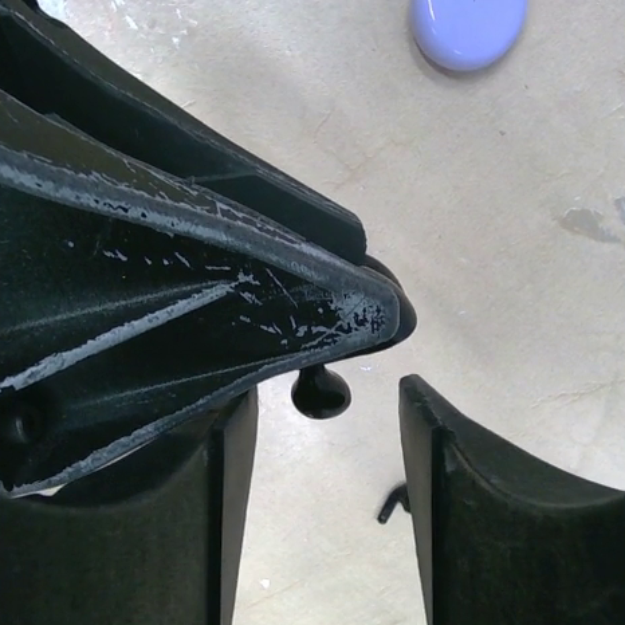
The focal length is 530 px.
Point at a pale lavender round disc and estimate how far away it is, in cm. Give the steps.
Position in the image: (464, 34)
Endpoints: (415, 35), (518, 35)
Size in pixels = 518 - 415 = 103 px
Real size: about 4.4 cm
Distance from the camera = focal length * real size / size in pixels = 530 * 4.4 / 103 = 22.6 cm
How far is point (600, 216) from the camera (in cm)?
26.5
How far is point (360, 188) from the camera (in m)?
0.26
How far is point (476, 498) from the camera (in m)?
0.07
